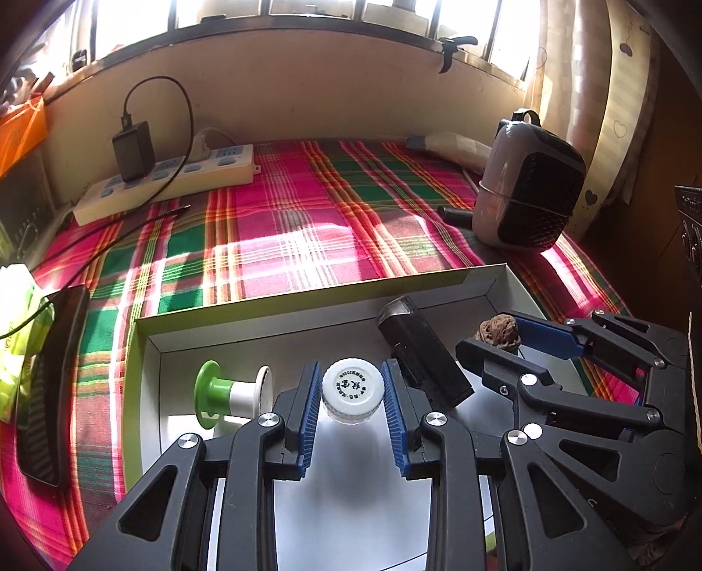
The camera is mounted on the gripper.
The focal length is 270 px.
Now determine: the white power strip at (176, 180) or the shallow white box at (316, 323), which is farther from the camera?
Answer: white power strip
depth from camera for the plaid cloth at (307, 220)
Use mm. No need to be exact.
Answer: 229
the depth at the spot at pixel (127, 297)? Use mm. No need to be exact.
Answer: 153
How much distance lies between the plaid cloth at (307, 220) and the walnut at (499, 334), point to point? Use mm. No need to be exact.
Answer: 178
